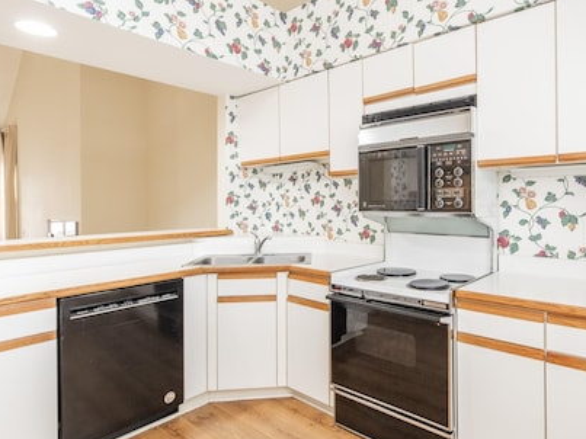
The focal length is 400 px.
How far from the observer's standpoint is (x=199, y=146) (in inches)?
180

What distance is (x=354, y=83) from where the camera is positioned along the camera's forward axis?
2523 mm

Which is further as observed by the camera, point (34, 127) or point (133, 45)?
point (34, 127)

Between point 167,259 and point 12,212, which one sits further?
point 12,212

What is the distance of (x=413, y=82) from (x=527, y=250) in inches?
44.9

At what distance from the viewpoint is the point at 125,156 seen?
5431mm

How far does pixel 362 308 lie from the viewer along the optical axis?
204 cm

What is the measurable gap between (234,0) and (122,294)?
6.52ft

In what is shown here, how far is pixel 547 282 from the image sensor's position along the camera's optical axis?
177 cm

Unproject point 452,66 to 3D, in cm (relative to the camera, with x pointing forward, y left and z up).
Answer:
(199, -86, 82)

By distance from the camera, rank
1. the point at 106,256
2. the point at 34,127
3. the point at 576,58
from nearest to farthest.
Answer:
the point at 576,58 < the point at 106,256 < the point at 34,127

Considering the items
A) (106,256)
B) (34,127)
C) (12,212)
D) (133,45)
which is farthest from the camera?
(12,212)

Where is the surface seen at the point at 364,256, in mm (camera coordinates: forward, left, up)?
(2905, -544, -270)

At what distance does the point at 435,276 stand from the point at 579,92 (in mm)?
1170

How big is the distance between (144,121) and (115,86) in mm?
508

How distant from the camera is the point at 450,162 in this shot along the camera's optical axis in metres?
1.94

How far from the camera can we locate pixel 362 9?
2556 mm

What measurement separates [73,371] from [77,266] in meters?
0.79

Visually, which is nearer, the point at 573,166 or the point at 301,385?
the point at 573,166

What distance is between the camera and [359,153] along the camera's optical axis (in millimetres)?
2366

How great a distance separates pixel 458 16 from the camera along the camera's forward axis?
2.01m

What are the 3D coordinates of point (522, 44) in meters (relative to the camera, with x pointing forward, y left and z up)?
(1.71, -1.09, 0.84)

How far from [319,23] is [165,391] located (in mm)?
2582
